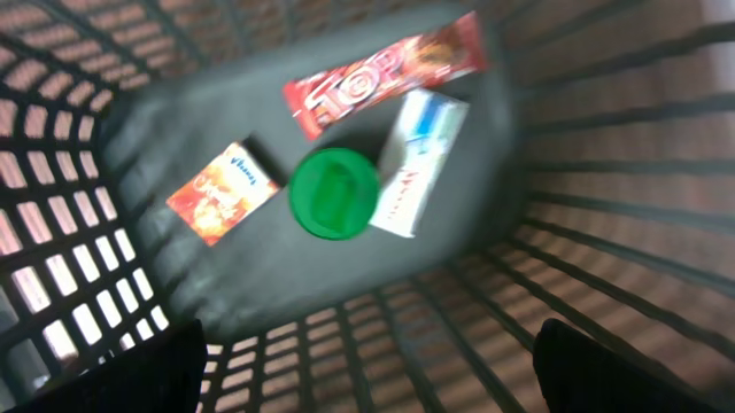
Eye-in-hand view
**Question:** Filling the blank in 'the red snack bar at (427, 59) is to the ___ of the orange-red snack wrapper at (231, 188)', which word makes it false, right or left?
A. left B. right
**Answer:** A.

**Question:** If the red snack bar were mistakenly moved to exactly where the orange-red snack wrapper is, would it shift to the right or left?
A. right B. left
**Answer:** B.

**Question:** With a gradient filter shading the lower part of the frame, which of the orange-red snack wrapper or the red snack bar receives heavier shading?
A. the orange-red snack wrapper B. the red snack bar
**Answer:** A.

